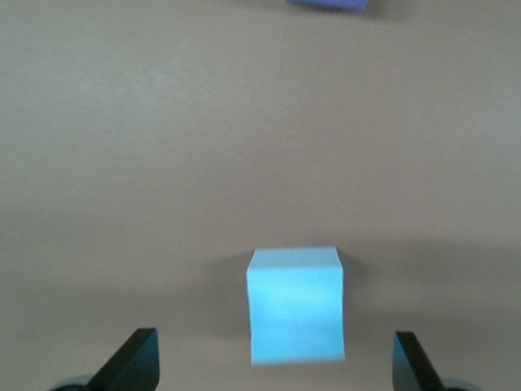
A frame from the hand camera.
**Question:** Follow the gripper's pointing line: does it get within 9 mm of the blue block? Answer yes or no.
**Answer:** no

**Question:** Estimate how much forward motion is left before the fingertips draw level with the blue block. Report lengths in millimetres.
**Answer:** 86

